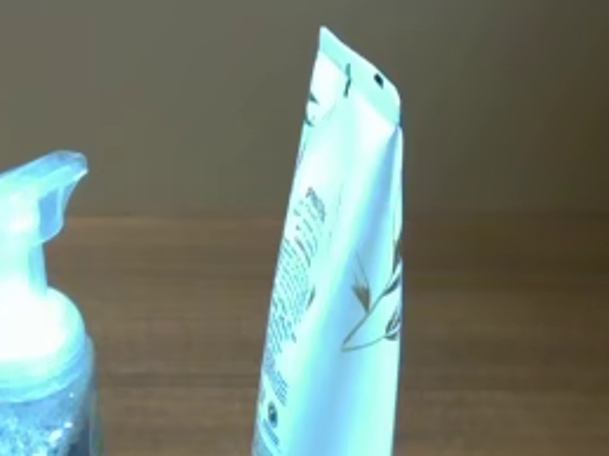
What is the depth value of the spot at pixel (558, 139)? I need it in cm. 64.9 cm
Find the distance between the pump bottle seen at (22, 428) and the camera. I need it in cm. 22.0 cm
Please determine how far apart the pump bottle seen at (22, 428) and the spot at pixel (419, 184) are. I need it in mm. 475 mm
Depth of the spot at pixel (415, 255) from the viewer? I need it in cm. 57.2 cm
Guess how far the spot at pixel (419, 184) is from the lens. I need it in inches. 25.5 in
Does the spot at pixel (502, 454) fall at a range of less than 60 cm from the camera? Yes
